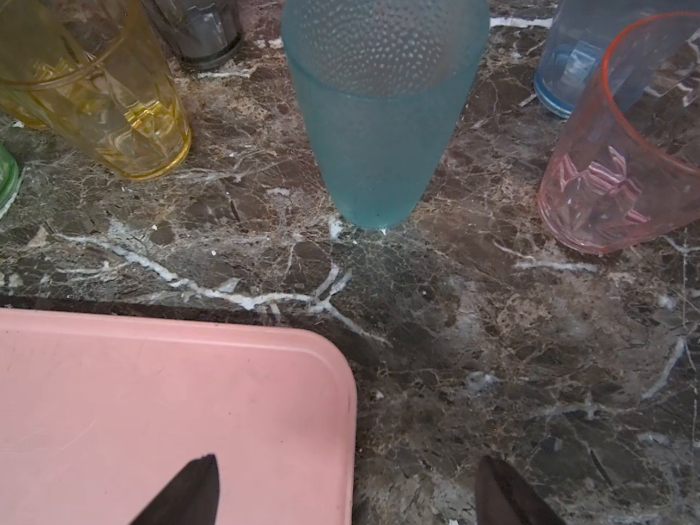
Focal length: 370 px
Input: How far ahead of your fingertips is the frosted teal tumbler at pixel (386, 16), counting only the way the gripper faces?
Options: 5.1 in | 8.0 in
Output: 5.1 in
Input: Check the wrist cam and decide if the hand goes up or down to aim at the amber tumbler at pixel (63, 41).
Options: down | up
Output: up
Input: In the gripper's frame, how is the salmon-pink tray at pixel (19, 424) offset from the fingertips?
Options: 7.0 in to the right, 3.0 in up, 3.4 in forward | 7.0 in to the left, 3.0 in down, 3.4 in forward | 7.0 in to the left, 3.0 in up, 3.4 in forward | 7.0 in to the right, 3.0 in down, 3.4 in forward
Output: 7.0 in to the left, 3.0 in down, 3.4 in forward
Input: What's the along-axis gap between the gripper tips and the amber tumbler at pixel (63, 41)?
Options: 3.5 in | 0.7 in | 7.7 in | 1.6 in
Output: 7.7 in
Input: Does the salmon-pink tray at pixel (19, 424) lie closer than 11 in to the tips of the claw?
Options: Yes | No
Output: Yes
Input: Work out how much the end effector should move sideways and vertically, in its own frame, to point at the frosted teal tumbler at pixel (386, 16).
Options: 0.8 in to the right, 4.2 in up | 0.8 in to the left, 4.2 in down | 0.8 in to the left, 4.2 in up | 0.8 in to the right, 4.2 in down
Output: 0.8 in to the right, 4.2 in up
